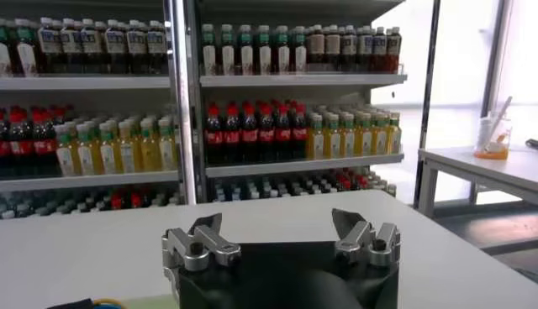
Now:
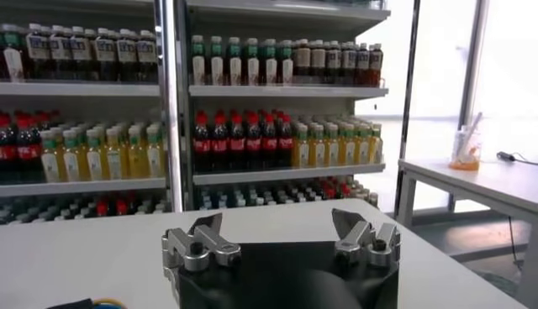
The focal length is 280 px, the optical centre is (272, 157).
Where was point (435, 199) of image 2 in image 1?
[456, 191]
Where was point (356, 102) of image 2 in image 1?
[373, 90]
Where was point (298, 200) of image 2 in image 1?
[312, 192]
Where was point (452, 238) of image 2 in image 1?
[475, 231]
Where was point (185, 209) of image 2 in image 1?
[199, 202]
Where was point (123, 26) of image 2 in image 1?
[132, 17]
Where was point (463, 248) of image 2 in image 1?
[487, 242]
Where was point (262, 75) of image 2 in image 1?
[274, 63]
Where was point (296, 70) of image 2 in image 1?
[309, 58]
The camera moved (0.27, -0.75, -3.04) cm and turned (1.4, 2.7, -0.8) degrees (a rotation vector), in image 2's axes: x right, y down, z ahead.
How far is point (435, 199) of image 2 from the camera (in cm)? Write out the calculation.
In image 1: (456, 191)
Lens distortion: small
With the camera's turn undone = (456, 191) rotated by (-1.4, -2.7, 0.8) degrees = (438, 199)
Parallax in x = 438 − 435 = 3 px, too small to triangulate
Depth by eye ≈ 229.0 cm
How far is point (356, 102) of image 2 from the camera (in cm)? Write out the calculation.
In image 1: (373, 90)
Lens distortion: small
With the camera's turn undone = (373, 90) rotated by (-1.4, -2.7, 0.8) degrees = (359, 99)
Parallax in x = 359 − 356 = 3 px, too small to triangulate
Depth by eye ≈ 158.8 cm
